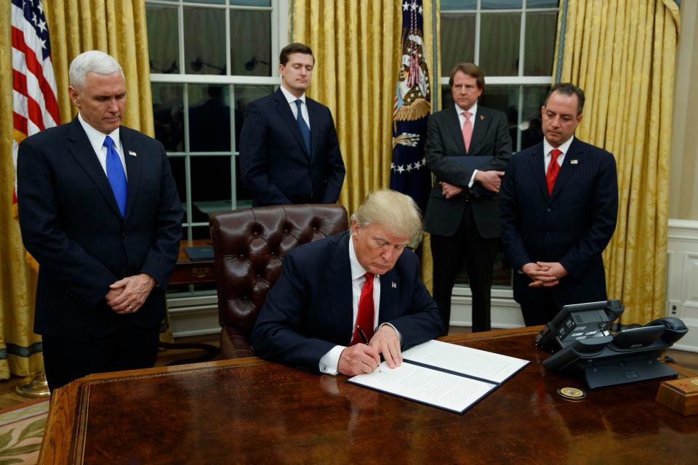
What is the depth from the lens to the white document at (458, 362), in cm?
177.3
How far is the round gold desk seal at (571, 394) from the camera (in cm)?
154.9
